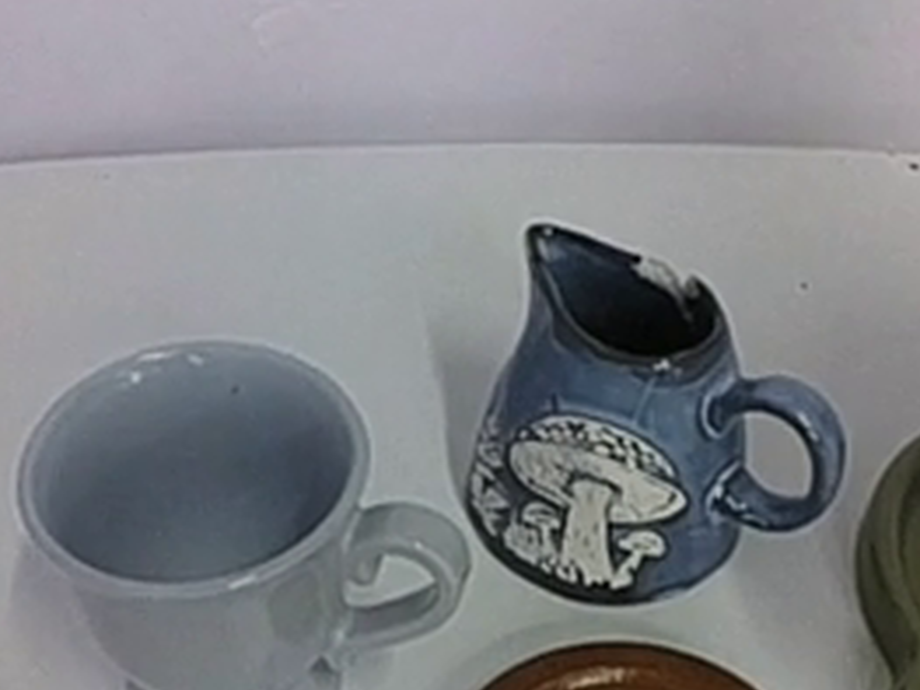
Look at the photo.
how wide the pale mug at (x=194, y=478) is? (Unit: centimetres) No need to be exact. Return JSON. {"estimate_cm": 8}
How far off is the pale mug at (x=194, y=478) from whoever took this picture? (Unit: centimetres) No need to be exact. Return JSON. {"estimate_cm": 32}
